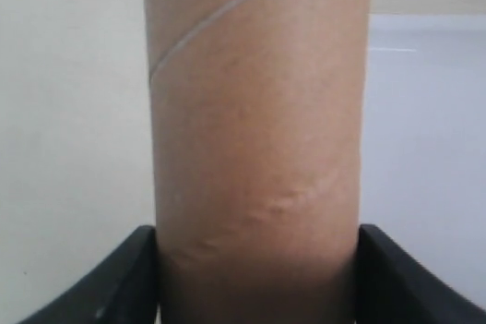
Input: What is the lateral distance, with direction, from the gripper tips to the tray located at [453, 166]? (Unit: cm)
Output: Right 7.7 centimetres
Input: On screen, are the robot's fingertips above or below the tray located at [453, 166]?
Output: Below
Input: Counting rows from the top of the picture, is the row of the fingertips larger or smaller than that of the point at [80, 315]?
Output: Smaller
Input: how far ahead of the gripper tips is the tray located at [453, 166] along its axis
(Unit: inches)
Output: 2.4 inches
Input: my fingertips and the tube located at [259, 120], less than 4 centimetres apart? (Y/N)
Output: N
